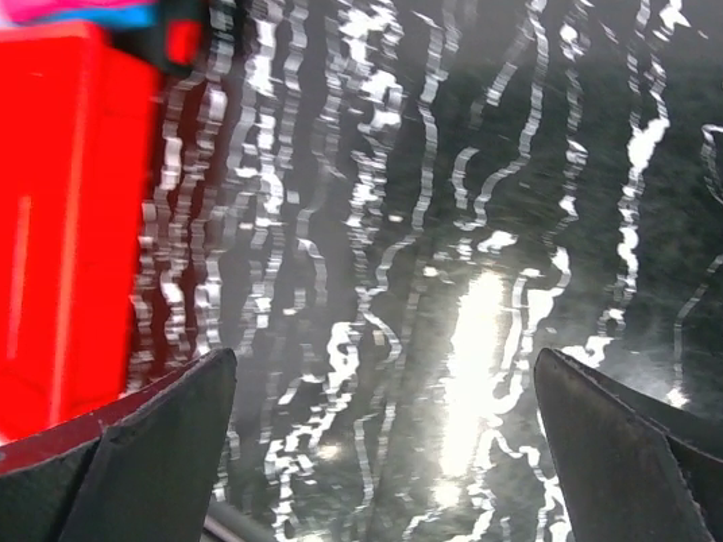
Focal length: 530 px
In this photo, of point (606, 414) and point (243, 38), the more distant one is point (243, 38).
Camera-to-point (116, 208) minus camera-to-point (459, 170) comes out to 18 cm.
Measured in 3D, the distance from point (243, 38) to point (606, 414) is 48 cm.
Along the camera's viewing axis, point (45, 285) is 68 cm out.
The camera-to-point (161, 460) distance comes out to 10 cm.
